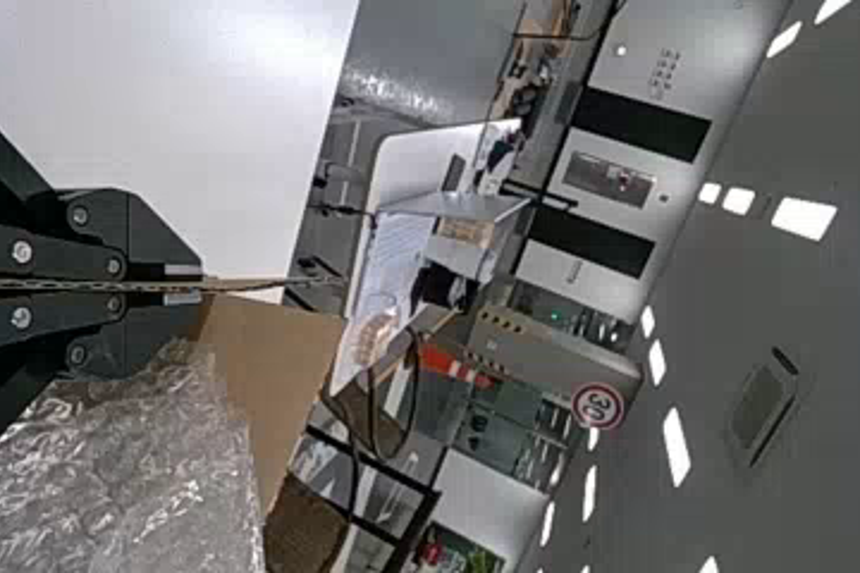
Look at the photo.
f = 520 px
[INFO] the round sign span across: 0.46 meters
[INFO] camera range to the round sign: 4.74 meters
